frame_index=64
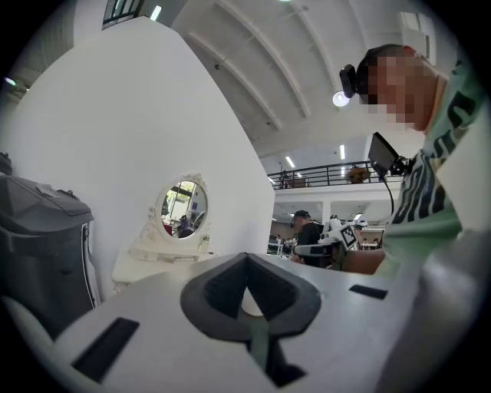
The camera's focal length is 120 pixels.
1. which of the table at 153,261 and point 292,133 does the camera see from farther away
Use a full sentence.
Between the table at 153,261 and point 292,133, the one lying at greater depth is point 292,133.
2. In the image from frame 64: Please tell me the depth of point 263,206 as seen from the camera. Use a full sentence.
From the look of it, point 263,206 is 6.9 ft from the camera.
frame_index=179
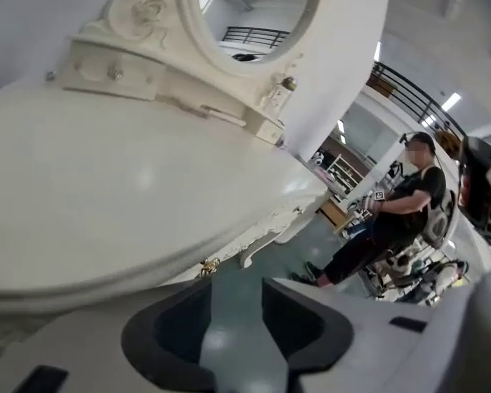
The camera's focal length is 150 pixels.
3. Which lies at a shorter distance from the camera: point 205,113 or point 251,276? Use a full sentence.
Checking point 205,113 against point 251,276, the one with less depth is point 205,113.
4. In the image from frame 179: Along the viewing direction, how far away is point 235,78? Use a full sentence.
The estimated depth of point 235,78 from the camera is 1.4 ft.
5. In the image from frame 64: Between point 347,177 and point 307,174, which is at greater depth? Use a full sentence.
Checking point 347,177 against point 307,174, the farther from the camera turns out to be point 307,174.
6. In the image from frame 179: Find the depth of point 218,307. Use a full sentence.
From where the picture was taken, point 218,307 is about 2.4 ft away.
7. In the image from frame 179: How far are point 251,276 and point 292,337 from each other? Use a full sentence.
Measured point to point, point 251,276 and point 292,337 are 3.6 ft apart.
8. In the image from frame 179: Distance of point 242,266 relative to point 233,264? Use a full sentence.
In the real scene, point 233,264 and point 242,266 are separated by 0.2 ft, point to point.
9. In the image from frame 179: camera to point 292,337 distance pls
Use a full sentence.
Point 292,337 sits 0.2 ft from the camera.
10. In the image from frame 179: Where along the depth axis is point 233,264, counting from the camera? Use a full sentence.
Point 233,264 lies at roughly 3.4 ft from the camera.
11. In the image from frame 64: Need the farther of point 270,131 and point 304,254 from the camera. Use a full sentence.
As for point 270,131 and point 304,254, the farther away is point 270,131.
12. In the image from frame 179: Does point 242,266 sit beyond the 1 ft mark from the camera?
Yes.
